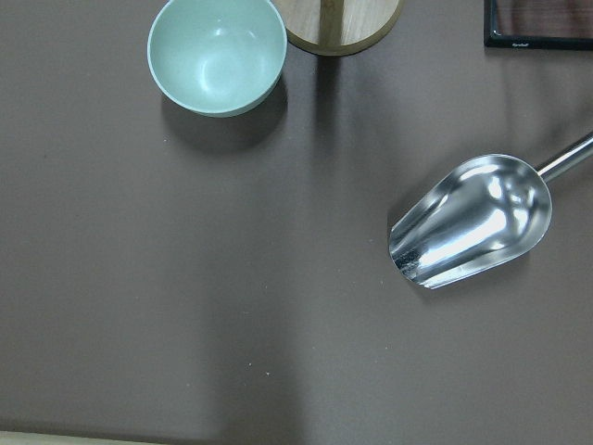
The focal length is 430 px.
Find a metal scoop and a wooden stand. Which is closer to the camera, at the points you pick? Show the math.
Metal scoop: at (486, 213), depth ≈ 39.6 cm
Wooden stand: at (321, 27), depth ≈ 45.2 cm
Depths: 39.6 < 45.2
Closer: metal scoop
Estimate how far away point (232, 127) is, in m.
0.453
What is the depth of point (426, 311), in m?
0.416
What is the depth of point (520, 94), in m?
0.439
